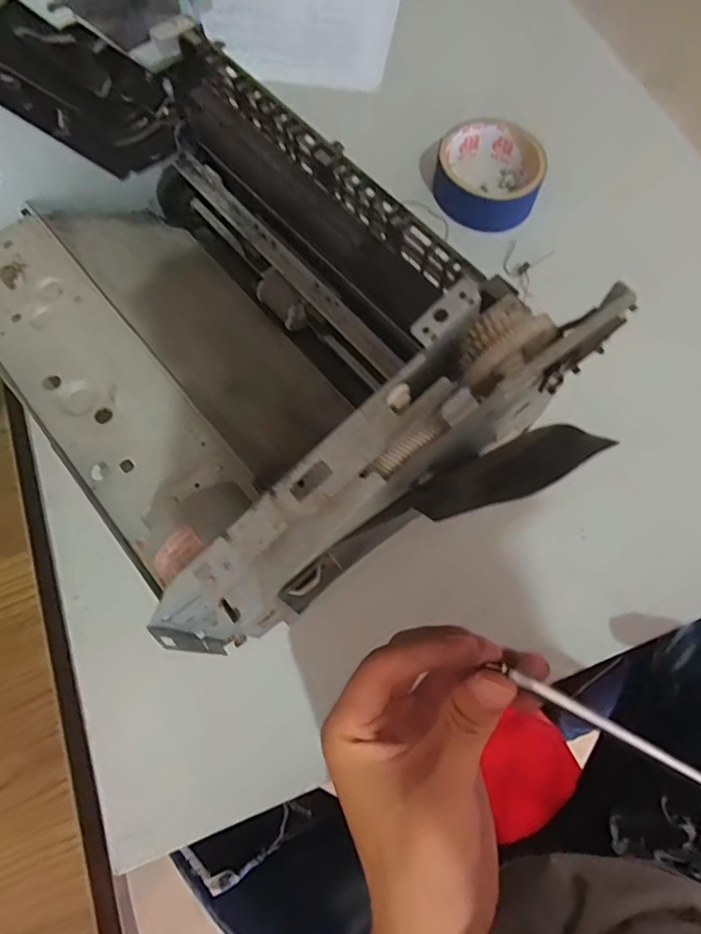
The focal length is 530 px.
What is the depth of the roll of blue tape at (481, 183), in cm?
43.8
